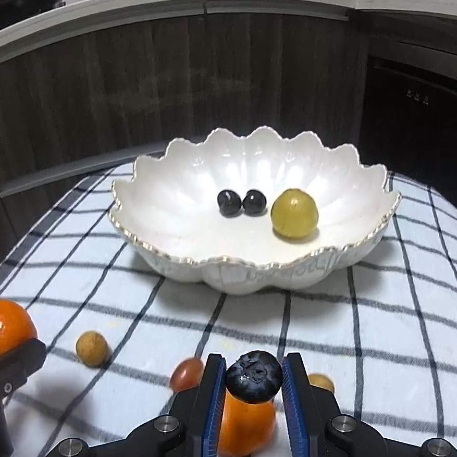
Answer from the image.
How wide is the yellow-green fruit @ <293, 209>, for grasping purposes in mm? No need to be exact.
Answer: 47 mm
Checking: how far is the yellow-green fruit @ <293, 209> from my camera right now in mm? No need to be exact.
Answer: 303 mm
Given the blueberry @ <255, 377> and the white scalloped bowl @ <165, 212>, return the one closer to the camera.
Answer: The blueberry
